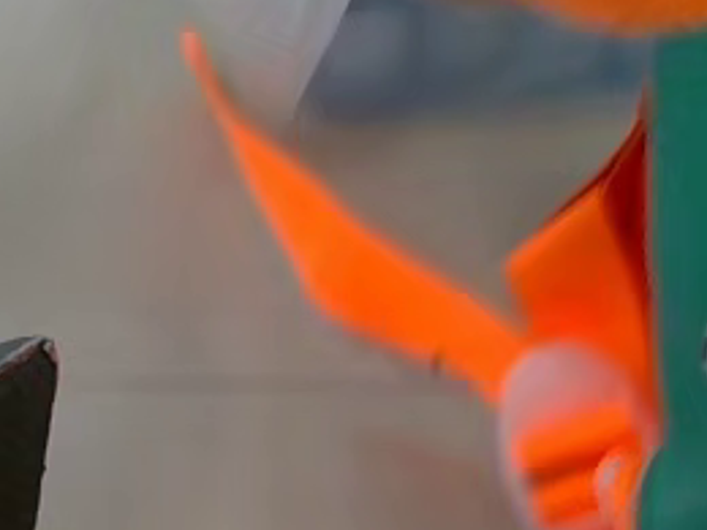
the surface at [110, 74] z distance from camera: 15 in
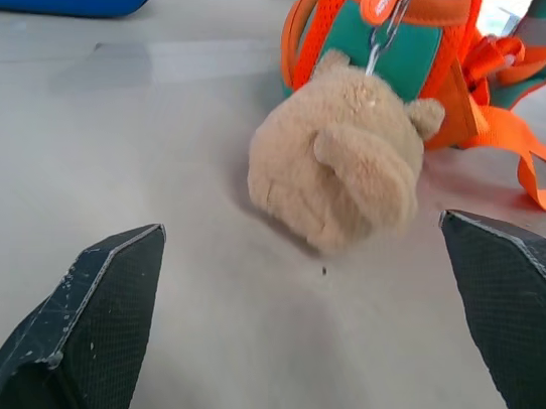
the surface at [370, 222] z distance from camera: 6 in
